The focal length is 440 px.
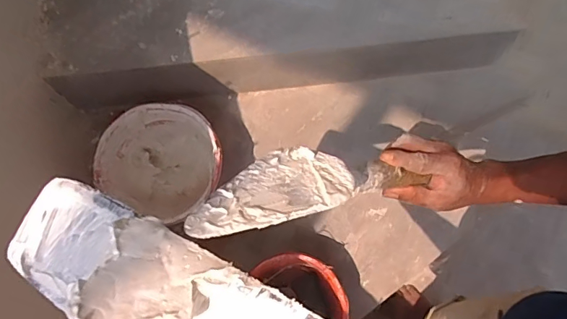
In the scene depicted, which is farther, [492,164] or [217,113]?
[217,113]

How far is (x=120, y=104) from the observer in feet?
3.43

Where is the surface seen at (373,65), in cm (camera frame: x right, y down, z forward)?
(20.6, -21.6, 99.7)

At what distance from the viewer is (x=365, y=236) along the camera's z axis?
45.21 inches

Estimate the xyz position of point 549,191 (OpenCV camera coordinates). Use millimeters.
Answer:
(290, 35, 467)

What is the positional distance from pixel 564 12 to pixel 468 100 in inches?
12.77

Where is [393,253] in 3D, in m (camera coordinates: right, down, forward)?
(0.289, 0.247, 1.142)

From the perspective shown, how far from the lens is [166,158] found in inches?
39.63

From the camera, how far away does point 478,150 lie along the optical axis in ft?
3.94

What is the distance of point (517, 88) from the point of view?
104.5 centimetres

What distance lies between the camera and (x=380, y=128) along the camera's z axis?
1.04 meters

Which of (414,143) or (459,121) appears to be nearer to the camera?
(414,143)

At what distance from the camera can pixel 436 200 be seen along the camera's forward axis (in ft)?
1.58

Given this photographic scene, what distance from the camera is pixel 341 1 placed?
0.99 meters

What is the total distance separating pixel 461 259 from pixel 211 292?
131.8 cm

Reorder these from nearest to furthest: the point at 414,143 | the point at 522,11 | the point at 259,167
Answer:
the point at 259,167 < the point at 414,143 < the point at 522,11

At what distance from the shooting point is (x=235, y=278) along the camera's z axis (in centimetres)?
25.4

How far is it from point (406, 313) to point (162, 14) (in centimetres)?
99.9

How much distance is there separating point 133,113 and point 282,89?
34.6 centimetres

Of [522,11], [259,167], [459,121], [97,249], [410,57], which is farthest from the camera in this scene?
[459,121]

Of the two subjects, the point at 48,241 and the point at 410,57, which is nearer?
the point at 48,241

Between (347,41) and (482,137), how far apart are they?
0.53 metres

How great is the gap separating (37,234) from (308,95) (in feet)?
2.72
